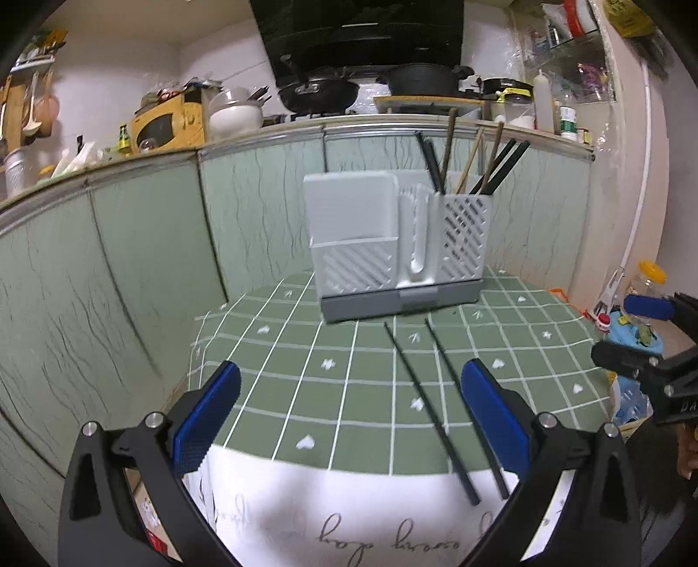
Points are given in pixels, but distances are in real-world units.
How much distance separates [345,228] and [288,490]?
28.1 centimetres

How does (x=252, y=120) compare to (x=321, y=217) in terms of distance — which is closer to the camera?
(x=321, y=217)

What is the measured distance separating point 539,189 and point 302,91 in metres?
0.850

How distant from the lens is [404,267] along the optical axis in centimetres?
33.9

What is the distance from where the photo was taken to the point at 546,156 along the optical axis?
0.574 metres

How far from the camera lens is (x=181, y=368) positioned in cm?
71.8

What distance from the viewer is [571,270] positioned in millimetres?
730

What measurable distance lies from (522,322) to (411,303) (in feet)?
0.557

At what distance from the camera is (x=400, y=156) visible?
675 mm

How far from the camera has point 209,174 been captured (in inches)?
29.85

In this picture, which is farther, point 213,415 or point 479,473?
point 479,473

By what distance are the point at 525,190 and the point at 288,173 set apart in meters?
0.719

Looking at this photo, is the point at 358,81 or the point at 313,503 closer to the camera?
the point at 313,503

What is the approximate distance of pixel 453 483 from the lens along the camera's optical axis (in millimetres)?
158

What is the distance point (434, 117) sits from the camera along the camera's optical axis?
605mm

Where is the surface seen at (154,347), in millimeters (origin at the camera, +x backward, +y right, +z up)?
(-605, -558, -164)

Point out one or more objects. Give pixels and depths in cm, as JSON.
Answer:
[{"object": "green checked tablecloth", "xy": [306, 371], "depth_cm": 28.1}, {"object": "white utensil holder", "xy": [395, 244], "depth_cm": 31.6}]

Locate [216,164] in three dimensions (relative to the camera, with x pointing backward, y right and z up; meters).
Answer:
(-0.741, -0.441, 0.416)
